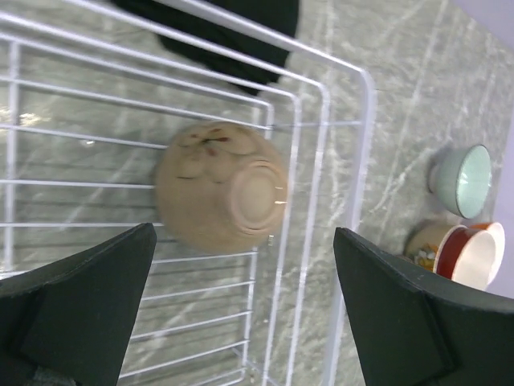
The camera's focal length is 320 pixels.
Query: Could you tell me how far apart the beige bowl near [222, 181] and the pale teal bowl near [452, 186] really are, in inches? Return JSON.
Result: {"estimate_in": 15}
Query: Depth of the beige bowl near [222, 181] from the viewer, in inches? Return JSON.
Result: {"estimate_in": 9}
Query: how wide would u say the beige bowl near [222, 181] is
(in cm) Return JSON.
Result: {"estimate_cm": 10}
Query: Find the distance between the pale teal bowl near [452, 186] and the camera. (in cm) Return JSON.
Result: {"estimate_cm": 44}
